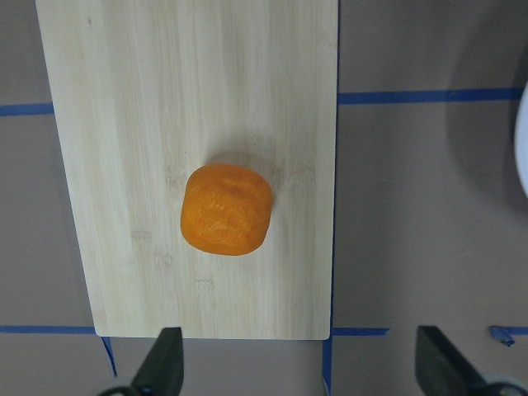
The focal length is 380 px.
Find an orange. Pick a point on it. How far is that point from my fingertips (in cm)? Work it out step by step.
Where the fingertips would meet: pixel (295, 336), depth ≈ 16.0 cm
Orange: pixel (228, 200), depth ≈ 28.0 cm
Forward = object depth − fingertip depth = 28.0 − 16.0 = 12.0 cm
Right of the fingertips ≈ -4.0 cm
Down from the fingertips ≈ -5.7 cm
Total distance = √(forward² + right² + down²) = √(12.0² + (-4.0)² + (-5.7)²) = 13.9 cm
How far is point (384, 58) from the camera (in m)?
0.32
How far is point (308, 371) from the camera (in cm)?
41.7
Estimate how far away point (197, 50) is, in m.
0.31
